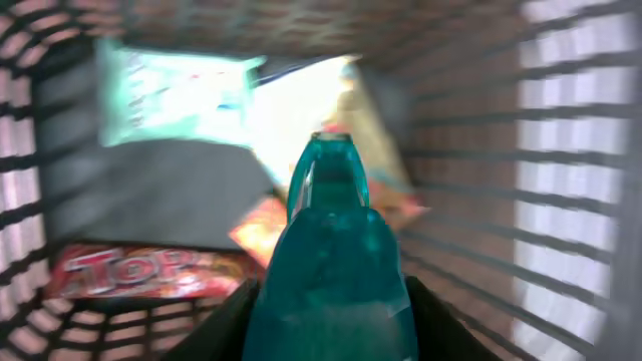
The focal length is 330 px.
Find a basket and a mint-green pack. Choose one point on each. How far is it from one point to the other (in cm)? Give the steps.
Basket: pixel (512, 71), depth ≈ 28.3 cm
Mint-green pack: pixel (175, 95), depth ≈ 27.1 cm
Offset across the image ≈ 29.0 cm
Depth offset = 28.3 - 27.1 = 1.2 cm
Total distance = sqrt(offset across the image^2 + depth offset^2) = sqrt(29.0^2 + 1.2^2) = 29.0 cm
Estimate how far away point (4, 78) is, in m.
0.21
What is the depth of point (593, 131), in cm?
23.8
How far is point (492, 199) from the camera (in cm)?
31.8
